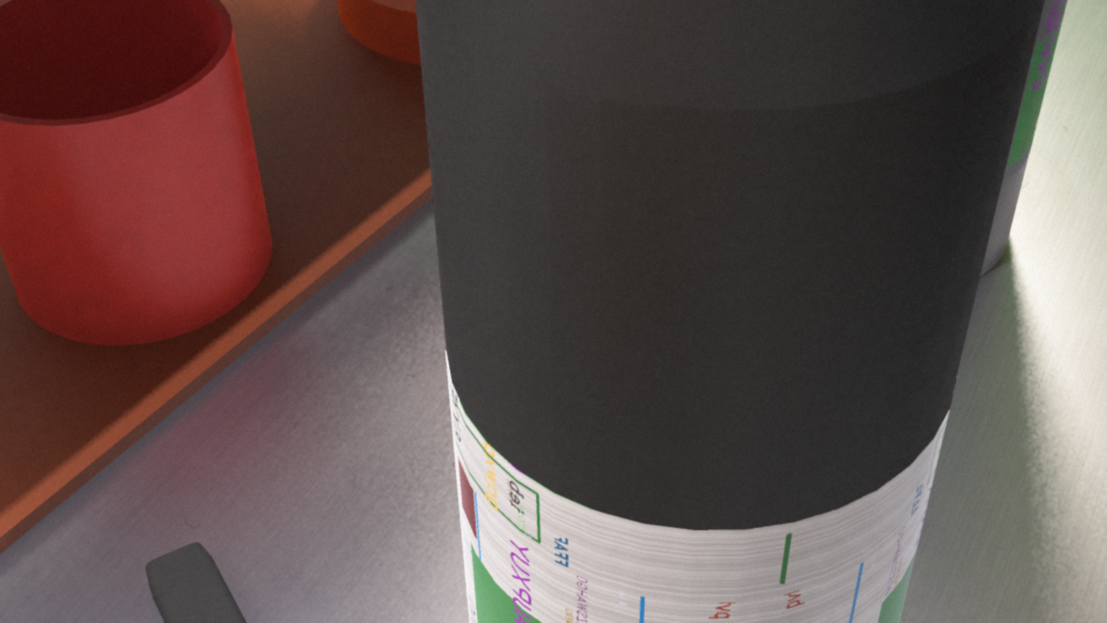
Distance of the mug at (129, 181) from the lens in centimeters? Just the number.

43.8

Distance of the surface at (1096, 212) from the lens in centimeters? Just the number.

53.0

Distance of the surface at (341, 235) from the lens in centimeters? Just the number.

51.8

